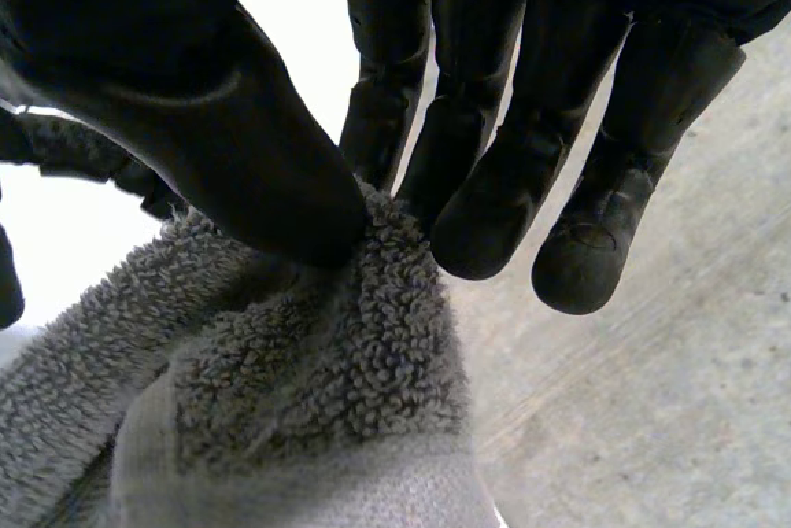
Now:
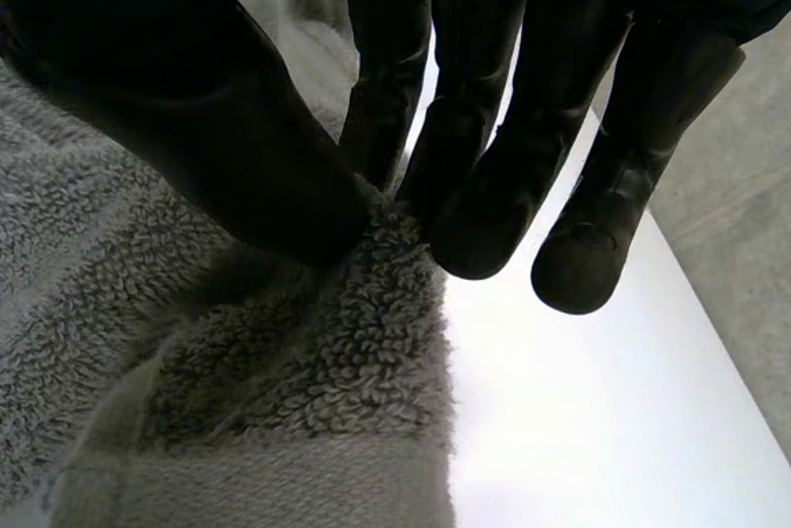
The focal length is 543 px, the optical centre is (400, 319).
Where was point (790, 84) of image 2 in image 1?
[536, 322]
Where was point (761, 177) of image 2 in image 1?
[531, 401]
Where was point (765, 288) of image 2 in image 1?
[552, 503]
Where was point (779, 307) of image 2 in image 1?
[566, 522]
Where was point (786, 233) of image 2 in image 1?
[558, 452]
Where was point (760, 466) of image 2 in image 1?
out of view
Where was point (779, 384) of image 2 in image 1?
out of view
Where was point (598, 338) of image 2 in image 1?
out of view
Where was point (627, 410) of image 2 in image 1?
out of view
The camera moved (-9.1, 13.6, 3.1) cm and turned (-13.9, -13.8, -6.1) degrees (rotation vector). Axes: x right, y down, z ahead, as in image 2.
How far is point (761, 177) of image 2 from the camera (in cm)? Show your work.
In image 1: (531, 401)
Lens distortion: small
With the camera's turn undone = (531, 401) rotated by (13.9, 13.8, 6.1) degrees = (676, 292)
Disparity in y = 292 - 177 = 115 px
Pixels from centre = 292 - 319 = -27 px
Depth = (focal length × move down - pixels from centre × move ahead) / disparity = (543 × 13.6 - (-27) × 3.1) / 115 = (7384.8 - (-83.7)) / 115 = 7468.5 / 115 = 64.9 cm
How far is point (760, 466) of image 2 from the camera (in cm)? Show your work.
In image 1: out of view, so can't triangulate
Estimated depth ≈ 57.9 cm
